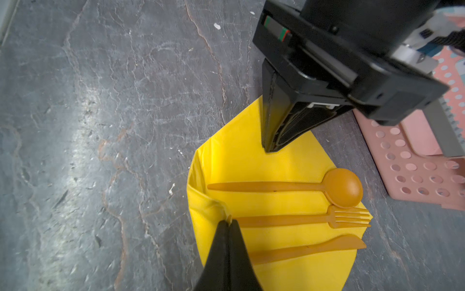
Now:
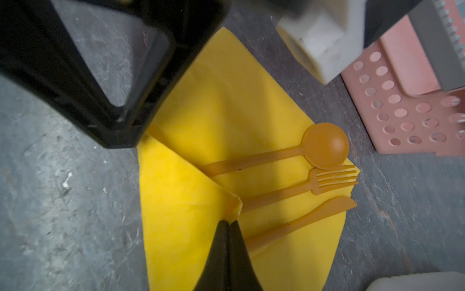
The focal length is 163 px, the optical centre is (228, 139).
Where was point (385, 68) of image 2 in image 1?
[398, 130]
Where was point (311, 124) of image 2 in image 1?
[332, 166]
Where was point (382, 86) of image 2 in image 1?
[395, 143]
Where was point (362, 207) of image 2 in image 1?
[376, 244]
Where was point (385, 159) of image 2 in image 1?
[397, 204]
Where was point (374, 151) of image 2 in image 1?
[387, 196]
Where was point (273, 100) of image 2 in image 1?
[306, 144]
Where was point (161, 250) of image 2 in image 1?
hidden
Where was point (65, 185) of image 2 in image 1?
[170, 192]
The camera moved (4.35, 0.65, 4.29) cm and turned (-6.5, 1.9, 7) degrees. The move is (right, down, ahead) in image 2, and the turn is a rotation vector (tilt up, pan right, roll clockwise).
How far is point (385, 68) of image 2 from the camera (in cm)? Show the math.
Same point in image 1: (398, 130)
Lens distortion: small, but non-square pixels can throw off triangulation
Estimated depth ≈ 15.8 cm
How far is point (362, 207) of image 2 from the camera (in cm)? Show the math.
Same point in image 1: (376, 244)
Lens distortion: small, but non-square pixels can throw off triangulation
Estimated depth ≈ 17.8 cm
